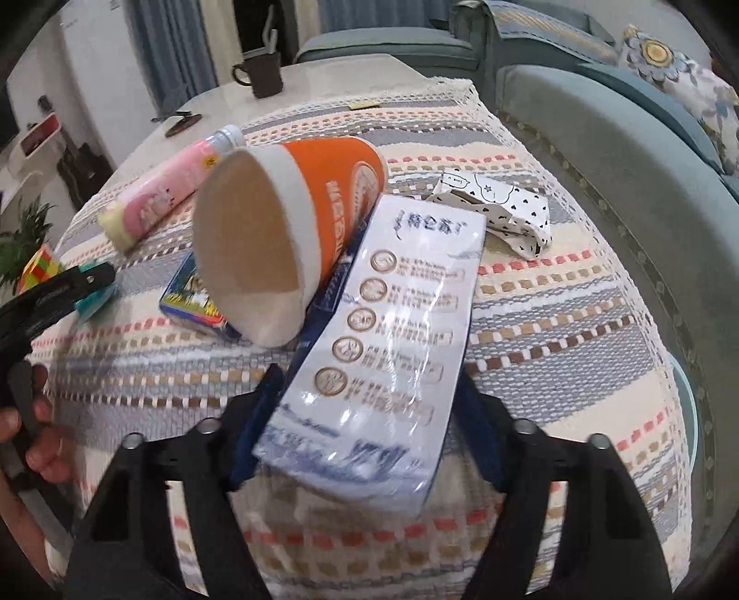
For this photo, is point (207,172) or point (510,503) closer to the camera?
Point (510,503) is the nearer one.

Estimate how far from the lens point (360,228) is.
Its depth is about 12.7 centimetres.

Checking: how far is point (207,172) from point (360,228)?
Around 20.8 centimetres.

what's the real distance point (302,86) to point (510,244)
My estimate is 56.0 centimetres.

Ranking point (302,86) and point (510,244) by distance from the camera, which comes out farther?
Point (302,86) is further away.

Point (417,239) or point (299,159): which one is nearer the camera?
That's point (299,159).

